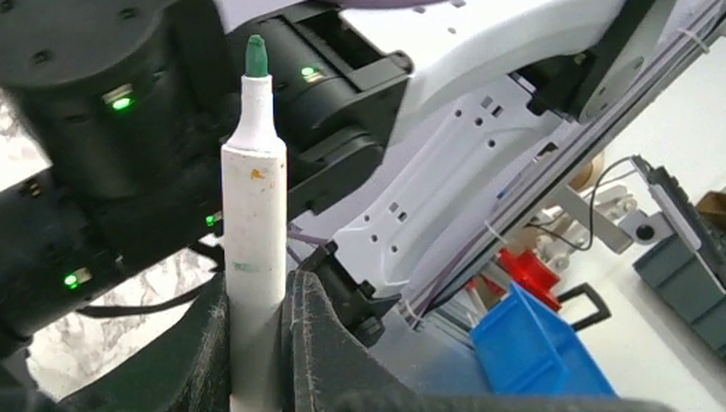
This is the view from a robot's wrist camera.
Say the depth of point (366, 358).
~9.1 cm
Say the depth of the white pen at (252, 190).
~11.1 cm
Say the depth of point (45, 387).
~37.6 cm
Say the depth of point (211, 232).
~24.2 cm
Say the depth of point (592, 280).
~277.6 cm
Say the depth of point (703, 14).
~75.7 cm
